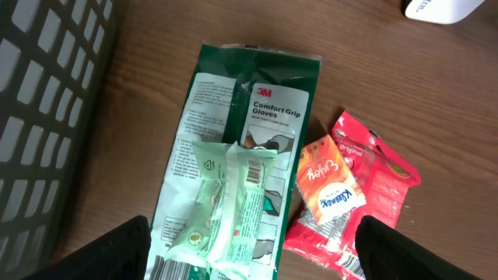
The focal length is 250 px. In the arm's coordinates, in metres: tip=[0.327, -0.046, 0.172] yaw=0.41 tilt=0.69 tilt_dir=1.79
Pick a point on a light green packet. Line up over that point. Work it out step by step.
Light green packet: at (215, 241)
Going straight down, the gripper lands at: (226, 211)
Gap right in the picture ≈ -0.009 m
Gap up in the picture ≈ -0.025 m
Picture right, in the arm's axes = (cos(yaw), sin(yaw)) = (cos(0.41), sin(0.41)) = (0.917, 0.399)
Picture up, in the arm's axes = (-sin(yaw), cos(yaw)) = (-0.399, 0.917)
Move = gap right · picture right + gap up · picture up = -0.009 · (0.917, 0.399) + (-0.025) · (-0.399, 0.917) = (0.002, -0.027) m
Goal = tip + move = (0.327, -0.046) + (0.002, -0.027) = (0.329, -0.073) m
Distance to move = √(0.002² + (-0.027)²) = 0.027 m
Lined up to begin with (within 0.02 m)? 0.027 ≥ 0.02, so no
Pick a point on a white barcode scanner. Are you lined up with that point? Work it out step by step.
White barcode scanner: at (445, 12)
Going straight down, the gripper lands at: (226, 211)
Gap right in the picture ≈ 0.285 m
Gap up in the picture ≈ 0.254 m
Picture right, in the arm's axes = (cos(yaw), sin(yaw)) = (cos(0.41), sin(0.41)) = (0.917, 0.399)
Picture up, in the arm's axes = (-sin(yaw), cos(yaw)) = (-0.399, 0.917)
Move = gap right · picture right + gap up · picture up = 0.285 · (0.917, 0.399) + 0.254 · (-0.399, 0.917) = (0.160, 0.347) m
Goal = tip + move = (0.327, -0.046) + (0.160, 0.347) = (0.487, 0.301) m
Distance to move = √(0.160² + 0.347²) = 0.382 m
Lined up (within 0.02 m)? 0.382 ≥ 0.02, so no
